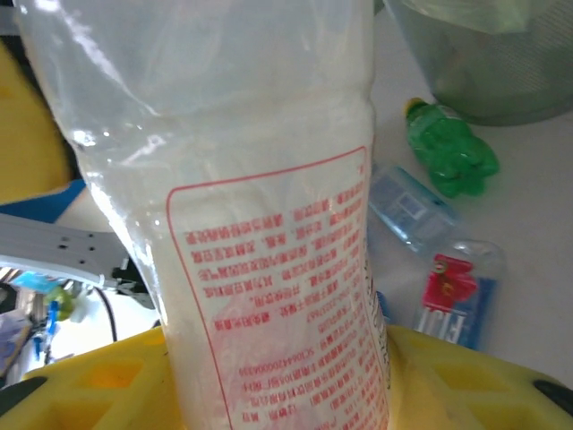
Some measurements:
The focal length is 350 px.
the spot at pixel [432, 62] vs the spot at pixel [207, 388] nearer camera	The spot at pixel [207, 388].
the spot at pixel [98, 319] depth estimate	683 millimetres.
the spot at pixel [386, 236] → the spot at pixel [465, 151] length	127 millimetres.
